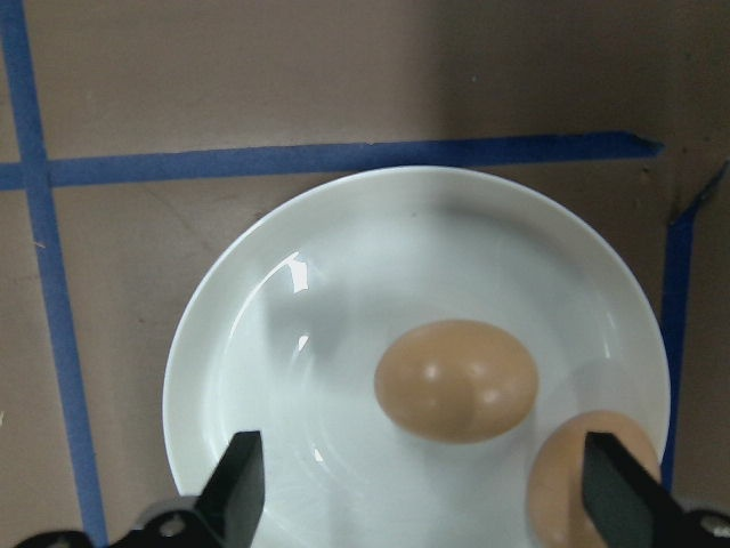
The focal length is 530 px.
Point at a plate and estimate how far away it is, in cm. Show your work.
Position in the image: (286, 287)
Opposite edges: (169, 357), (665, 357)
Span in pixels = 665 − 169 = 496 px
Physical span ≈ 17.9 cm
Depth = focal length × physical span / span in pixels = 530 × 17.9 / 496 = 19.1 cm
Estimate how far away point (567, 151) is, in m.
0.195
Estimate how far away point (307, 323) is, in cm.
20.1
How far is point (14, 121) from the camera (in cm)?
19.3
